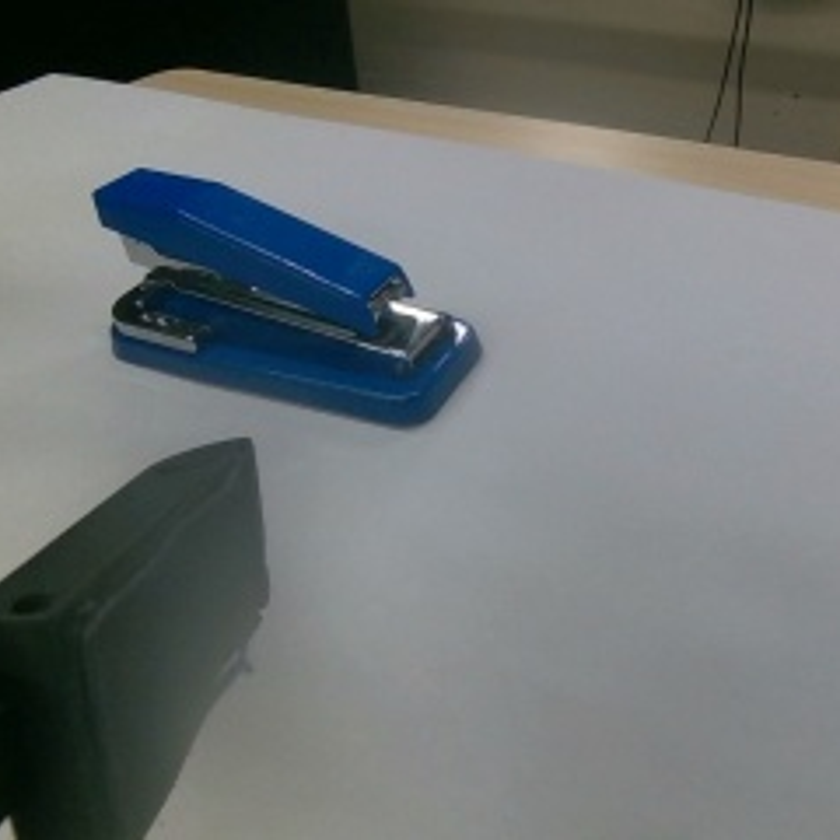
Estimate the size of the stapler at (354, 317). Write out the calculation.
Physical size ≈ 12.7 cm
Opposite edges: (142, 264), (478, 348)
Apparent size = sqrt((478 - 142)^2 + (348 - 264)^2) = 346 px
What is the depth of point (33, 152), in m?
0.436
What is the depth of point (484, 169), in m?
0.383
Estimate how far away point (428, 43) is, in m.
1.556
